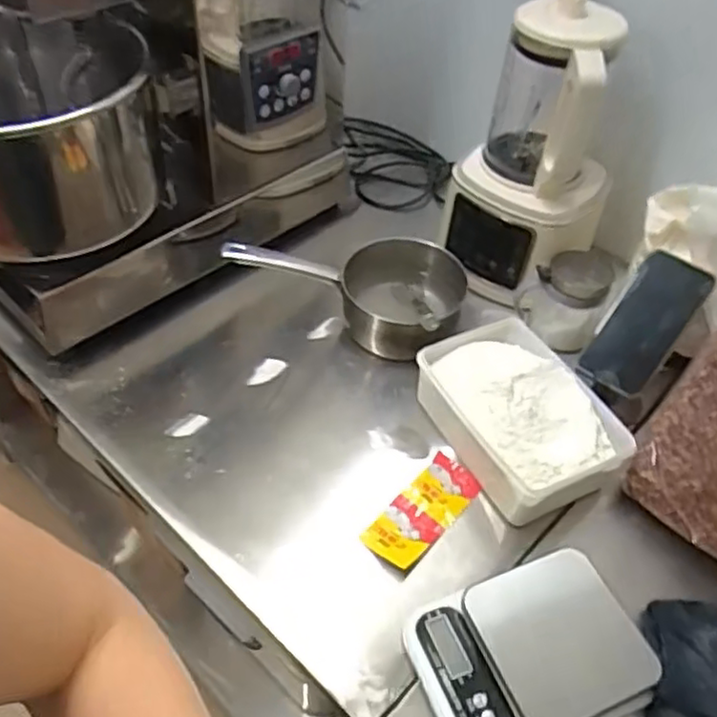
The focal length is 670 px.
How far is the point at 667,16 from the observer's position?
3.242ft

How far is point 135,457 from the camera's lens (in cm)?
73.5

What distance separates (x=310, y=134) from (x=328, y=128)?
34 mm

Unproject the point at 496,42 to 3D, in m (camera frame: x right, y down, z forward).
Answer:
(0.220, -0.502, 1.093)

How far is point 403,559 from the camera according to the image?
2.171 ft

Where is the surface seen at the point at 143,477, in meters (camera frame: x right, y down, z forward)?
(-0.232, 0.129, 0.722)

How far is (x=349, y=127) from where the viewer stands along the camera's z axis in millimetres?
1207

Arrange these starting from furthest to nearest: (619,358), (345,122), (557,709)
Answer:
(345,122)
(619,358)
(557,709)

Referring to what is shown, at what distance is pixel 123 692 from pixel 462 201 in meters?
0.733

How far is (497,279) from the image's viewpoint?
3.029 ft

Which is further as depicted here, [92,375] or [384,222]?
[384,222]

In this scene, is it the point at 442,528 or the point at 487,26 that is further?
the point at 487,26

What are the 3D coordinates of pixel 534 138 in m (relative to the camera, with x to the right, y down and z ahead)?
(0.227, -0.284, 0.886)

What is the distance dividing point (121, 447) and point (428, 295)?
0.441 metres

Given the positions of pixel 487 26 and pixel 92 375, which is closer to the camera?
pixel 92 375

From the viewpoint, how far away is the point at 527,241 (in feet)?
2.846

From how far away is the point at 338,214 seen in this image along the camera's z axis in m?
1.127

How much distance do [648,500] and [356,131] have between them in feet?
2.662

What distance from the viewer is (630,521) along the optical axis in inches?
29.46

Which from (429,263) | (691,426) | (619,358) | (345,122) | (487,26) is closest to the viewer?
(691,426)

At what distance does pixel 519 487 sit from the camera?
0.666 m

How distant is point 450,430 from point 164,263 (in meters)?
0.597

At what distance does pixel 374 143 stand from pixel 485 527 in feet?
2.455
